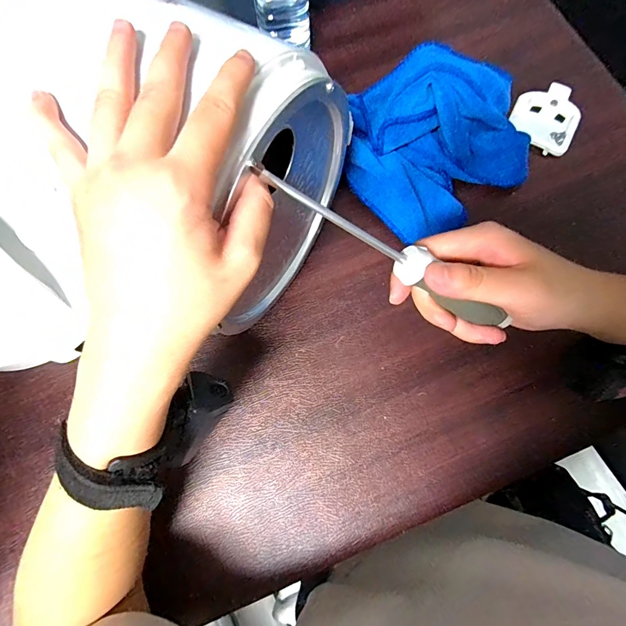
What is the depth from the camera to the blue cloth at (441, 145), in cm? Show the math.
Edges: (352, 190), (510, 76)
True span across the view ≈ 19.5 cm
Span in the image = √((510 - 352)² + (190 - 76)²) = 195 px
Focal length ≈ 350 px
Distance from the camera = focal length · true span / span in the image = 350 · 19.5 / 195 = 35.0 cm
